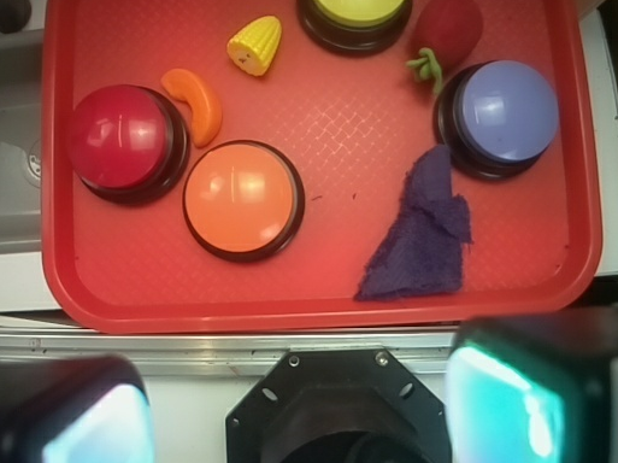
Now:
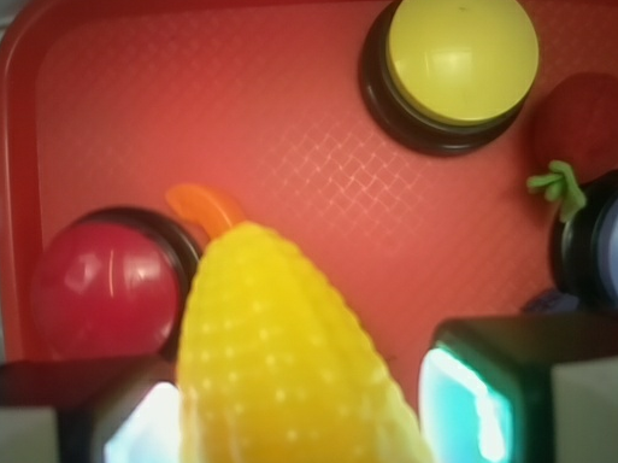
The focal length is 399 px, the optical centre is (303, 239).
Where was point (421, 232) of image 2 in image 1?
[339, 108]
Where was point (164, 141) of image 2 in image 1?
[162, 47]
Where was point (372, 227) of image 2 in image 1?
[304, 104]
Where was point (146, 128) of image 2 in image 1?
[150, 39]
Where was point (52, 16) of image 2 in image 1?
out of view
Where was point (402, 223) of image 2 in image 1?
[326, 102]
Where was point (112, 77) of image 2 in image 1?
[129, 7]
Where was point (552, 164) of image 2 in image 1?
[420, 51]
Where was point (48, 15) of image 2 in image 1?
out of view
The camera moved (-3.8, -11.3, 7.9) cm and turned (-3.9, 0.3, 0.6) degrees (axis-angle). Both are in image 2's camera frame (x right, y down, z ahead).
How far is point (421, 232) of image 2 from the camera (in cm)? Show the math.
In image 1: (339, 108)
Lens distortion: small
With the camera's turn undone = (339, 108) rotated by (3.9, -0.3, -0.6) degrees = (336, 77)
Disparity in y = 77 - 232 = -155 px
Pixels from centre = 77 - 239 = -162 px
Depth = (focal length × move down - pixels from centre × move ahead) / disparity = (399 × (-11.3) - (-162) × 7.9) / (-155) = (-4508.7 - (-1279.8)) / (-155) = -3228.9 / (-155) = 20.8 cm
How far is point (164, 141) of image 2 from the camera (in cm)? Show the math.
In image 1: (162, 47)
Lens distortion: small
With the camera's turn undone = (162, 47) rotated by (3.9, -0.3, -0.6) degrees = (152, 14)
Disparity in y = 14 - 141 = -127 px
Pixels from centre = 14 - 239 = -225 px
Depth = (focal length × move down - pixels from centre × move ahead) / disparity = (399 × (-11.3) - (-225) × 7.9) / (-127) = (-4508.7 - (-1777.5)) / (-127) = -2731.2 / (-127) = 21.5 cm
